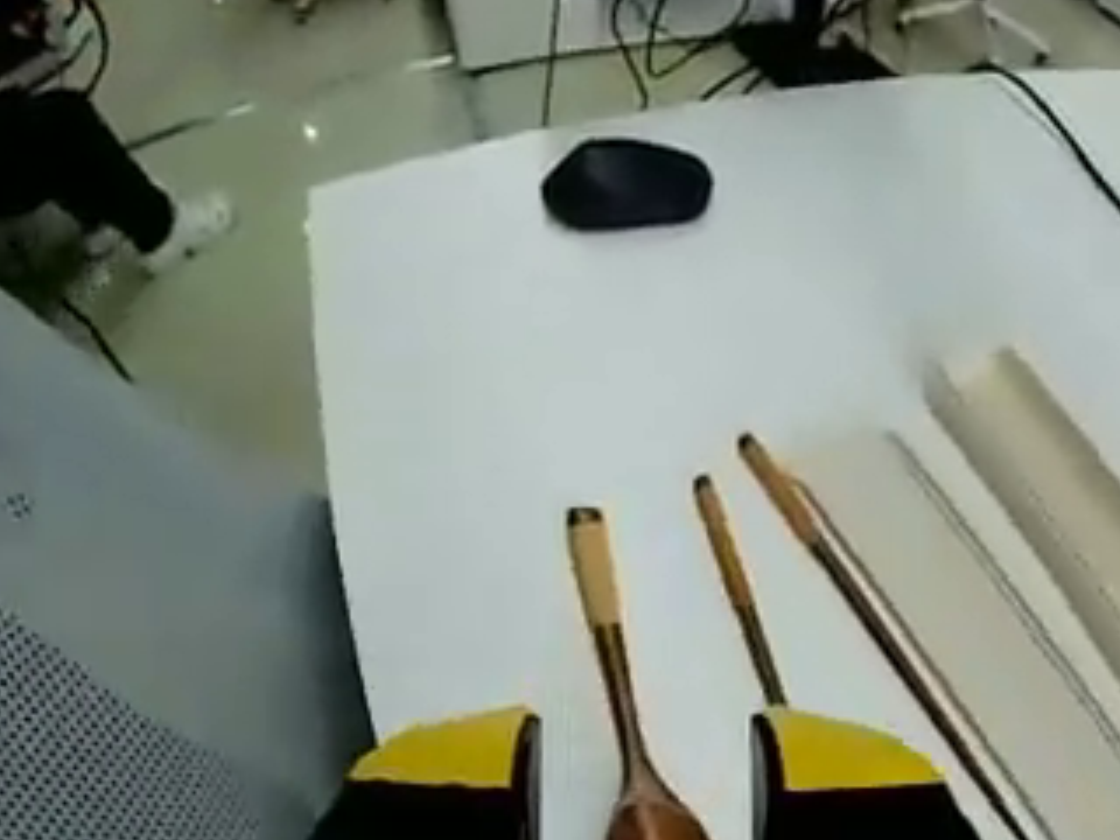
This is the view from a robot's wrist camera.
[request] In terms of depth, which comes first from the camera: the single dark stick at (736, 586) or the wooden spoon at (635, 778)? Answer in a sentence.
[reply] Of the single dark stick at (736, 586) and the wooden spoon at (635, 778), the shallower in depth is the wooden spoon.
[request] Of the two, the mouse at (628, 187) and the cutlery case at (988, 638), which one is farther back? Answer in a sentence.
[reply] Between the mouse at (628, 187) and the cutlery case at (988, 638), the more distant from the lens is the mouse.
[request] Tell me how far into the scene the white table at (526, 323) sits, measured from the camera. Measure in mm. Answer in a sentence.
[reply] The distance from the camera to the white table at (526, 323) is 383mm.
[request] If you measured the mouse at (628, 187) with a tape, what would you get along its longest side? Measure in mm. Answer in a sentence.
[reply] The real-world length of the mouse at (628, 187) comes to approximately 102mm.
[request] How far would I have to move to get from the wooden spoon at (635, 778) to the white table at (526, 323) in a straight line? Measure in mm. Answer in a sentence.
[reply] Measured in 3D, the distance from the wooden spoon at (635, 778) to the white table at (526, 323) is 231mm.
